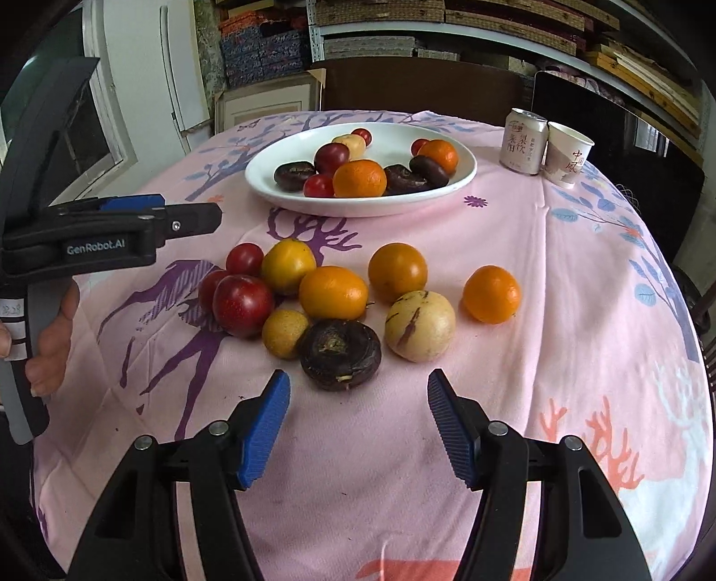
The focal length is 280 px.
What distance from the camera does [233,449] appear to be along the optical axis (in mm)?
67

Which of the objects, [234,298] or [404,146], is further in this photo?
[404,146]

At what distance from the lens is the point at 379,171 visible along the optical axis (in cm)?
21.1

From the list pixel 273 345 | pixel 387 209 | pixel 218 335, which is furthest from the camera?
pixel 387 209

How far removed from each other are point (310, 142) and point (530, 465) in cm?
41.1

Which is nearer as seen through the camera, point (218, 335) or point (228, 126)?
point (218, 335)

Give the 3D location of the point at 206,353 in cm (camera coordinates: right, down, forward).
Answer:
(-10.3, 3.2, 16.3)

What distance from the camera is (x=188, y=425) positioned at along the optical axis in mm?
130

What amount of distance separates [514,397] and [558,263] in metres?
0.140

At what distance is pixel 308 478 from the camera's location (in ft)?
0.375

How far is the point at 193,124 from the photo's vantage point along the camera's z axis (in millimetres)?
1035

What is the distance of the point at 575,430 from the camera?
0.363ft

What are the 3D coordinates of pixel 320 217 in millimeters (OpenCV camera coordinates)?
(-36, -79, 241)

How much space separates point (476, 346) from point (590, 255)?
0.175 meters

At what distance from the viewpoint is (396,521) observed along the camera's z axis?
0.098 metres

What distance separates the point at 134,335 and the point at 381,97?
118.1cm

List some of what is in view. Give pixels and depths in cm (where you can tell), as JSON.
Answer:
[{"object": "paper cup", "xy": [568, 154], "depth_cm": 24.5}, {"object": "dark brown fruit", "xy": [340, 354], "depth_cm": 13.6}, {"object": "pale striped melon", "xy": [419, 324], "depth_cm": 13.5}, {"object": "drink can", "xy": [522, 141], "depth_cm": 27.4}, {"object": "white plate", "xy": [465, 168]}, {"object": "red plum", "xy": [243, 305], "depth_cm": 14.9}]

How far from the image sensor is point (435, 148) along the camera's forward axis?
0.823 feet
